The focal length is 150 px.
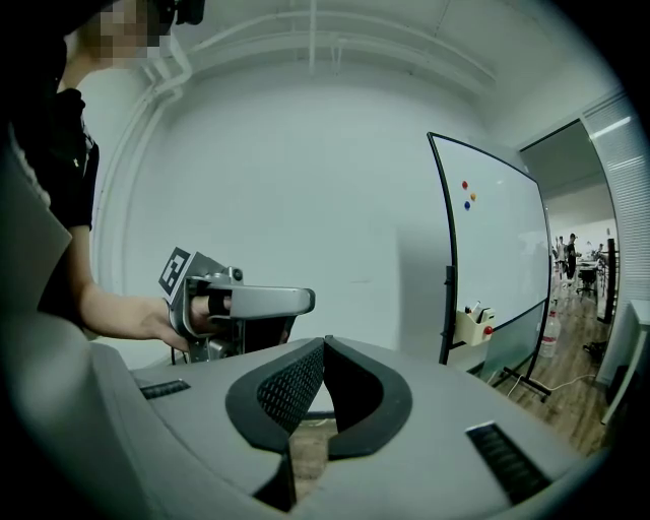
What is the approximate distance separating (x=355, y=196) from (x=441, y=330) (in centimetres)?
109.4

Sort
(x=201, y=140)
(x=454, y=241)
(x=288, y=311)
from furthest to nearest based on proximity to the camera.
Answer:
(x=201, y=140) > (x=454, y=241) > (x=288, y=311)

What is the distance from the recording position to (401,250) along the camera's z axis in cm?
87.6

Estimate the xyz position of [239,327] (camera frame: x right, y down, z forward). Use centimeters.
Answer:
(-9.9, 7.9, 15.5)

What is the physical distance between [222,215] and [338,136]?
35.96 inches

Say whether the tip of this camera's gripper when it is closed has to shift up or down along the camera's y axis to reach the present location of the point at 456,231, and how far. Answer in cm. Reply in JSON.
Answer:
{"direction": "up", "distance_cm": 15.2}

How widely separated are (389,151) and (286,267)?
104.2cm

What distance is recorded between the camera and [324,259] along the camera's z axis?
0.840 m

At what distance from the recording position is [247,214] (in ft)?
2.666

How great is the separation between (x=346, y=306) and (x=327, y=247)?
1.143ft

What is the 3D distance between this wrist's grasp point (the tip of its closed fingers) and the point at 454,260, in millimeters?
562

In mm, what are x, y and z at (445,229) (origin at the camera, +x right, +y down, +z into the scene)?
(847, -212, 913)

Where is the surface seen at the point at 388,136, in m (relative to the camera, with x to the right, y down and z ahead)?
(0.469, -0.910, 0.916)

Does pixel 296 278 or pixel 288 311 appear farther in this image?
pixel 296 278

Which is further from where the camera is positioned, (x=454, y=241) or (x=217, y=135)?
(x=217, y=135)

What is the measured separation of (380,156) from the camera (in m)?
0.898

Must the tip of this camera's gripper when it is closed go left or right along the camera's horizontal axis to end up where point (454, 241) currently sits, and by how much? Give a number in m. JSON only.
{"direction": "right", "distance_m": 0.455}

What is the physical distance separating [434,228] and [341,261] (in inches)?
27.01

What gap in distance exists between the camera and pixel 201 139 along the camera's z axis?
793 millimetres

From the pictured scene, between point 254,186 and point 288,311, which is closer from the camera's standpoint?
point 288,311

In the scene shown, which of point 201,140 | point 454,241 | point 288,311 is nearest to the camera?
point 288,311

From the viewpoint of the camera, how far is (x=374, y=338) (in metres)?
0.846

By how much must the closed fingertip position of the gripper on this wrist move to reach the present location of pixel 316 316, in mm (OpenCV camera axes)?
(-42, 266, 716)

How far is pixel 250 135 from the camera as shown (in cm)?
83.7

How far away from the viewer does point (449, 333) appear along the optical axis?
1.409 ft

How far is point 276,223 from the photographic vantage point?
82.7 cm

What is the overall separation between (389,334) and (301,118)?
159.7 cm
